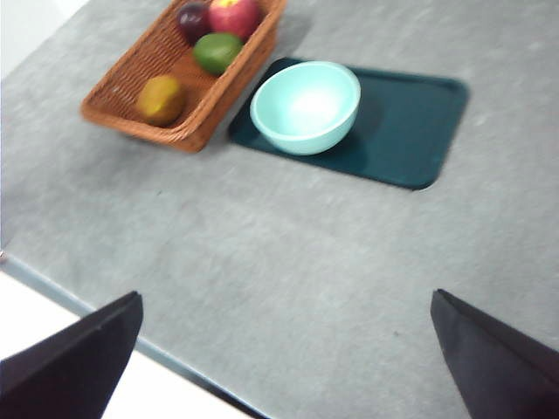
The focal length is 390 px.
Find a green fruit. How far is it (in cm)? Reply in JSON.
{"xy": [216, 50], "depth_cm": 52.3}
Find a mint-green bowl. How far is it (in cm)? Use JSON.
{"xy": [303, 109], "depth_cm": 48.6}
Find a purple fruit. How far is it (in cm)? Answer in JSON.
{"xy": [193, 21], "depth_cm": 56.1}
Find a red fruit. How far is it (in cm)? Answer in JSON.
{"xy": [238, 17], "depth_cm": 53.5}
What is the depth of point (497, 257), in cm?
35.5
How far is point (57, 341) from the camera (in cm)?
9.0
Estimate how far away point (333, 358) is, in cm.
34.2
